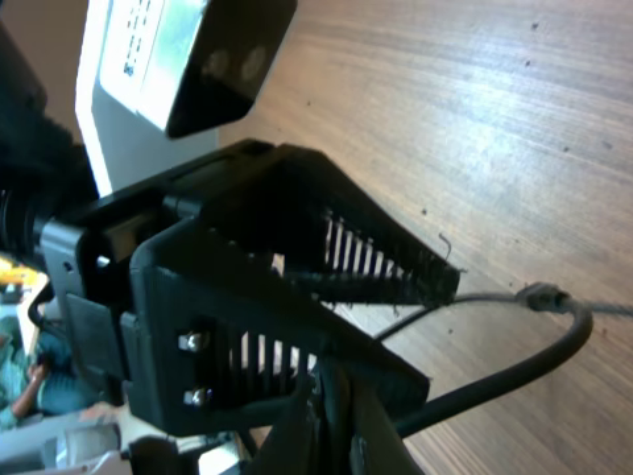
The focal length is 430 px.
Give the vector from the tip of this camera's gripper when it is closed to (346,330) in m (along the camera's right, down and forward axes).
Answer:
(0.003, -0.011, 0.014)

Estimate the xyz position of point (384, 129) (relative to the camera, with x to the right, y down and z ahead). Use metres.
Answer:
(0.069, -0.109, 0.432)

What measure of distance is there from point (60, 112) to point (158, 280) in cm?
72.7

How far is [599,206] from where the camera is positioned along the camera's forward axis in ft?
0.929

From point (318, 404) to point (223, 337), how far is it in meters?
0.053

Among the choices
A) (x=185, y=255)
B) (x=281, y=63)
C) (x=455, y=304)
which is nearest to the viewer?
(x=185, y=255)

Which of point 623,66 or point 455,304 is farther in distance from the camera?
point 455,304

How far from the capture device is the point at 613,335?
27.0 cm

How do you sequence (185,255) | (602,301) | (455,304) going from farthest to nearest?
(455,304)
(602,301)
(185,255)

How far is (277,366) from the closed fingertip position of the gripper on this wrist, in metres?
0.039

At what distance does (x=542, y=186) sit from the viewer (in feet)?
1.024

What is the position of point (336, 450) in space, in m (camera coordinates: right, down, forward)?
(0.003, 0.035, 0.069)

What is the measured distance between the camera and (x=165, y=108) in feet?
0.379

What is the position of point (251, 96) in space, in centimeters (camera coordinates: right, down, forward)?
(-2.2, -4.7, 14.5)

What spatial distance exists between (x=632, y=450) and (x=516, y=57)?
0.293 meters

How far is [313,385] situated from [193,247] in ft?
0.154

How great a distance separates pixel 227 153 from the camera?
0.541 feet

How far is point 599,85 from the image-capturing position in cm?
28.9

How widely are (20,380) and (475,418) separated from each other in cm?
262.3

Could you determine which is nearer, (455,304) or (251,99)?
(251,99)

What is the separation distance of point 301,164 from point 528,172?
0.758 ft

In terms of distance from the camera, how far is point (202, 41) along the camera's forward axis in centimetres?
10.7

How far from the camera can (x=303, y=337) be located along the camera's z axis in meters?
0.107

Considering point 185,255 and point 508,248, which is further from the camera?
point 508,248

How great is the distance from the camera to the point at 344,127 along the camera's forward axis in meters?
0.474

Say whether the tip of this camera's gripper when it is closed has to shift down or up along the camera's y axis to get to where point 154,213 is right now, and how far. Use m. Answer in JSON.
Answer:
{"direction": "up", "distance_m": 0.042}

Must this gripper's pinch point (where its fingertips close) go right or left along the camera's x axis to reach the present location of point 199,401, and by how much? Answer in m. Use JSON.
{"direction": "left", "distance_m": 0.038}
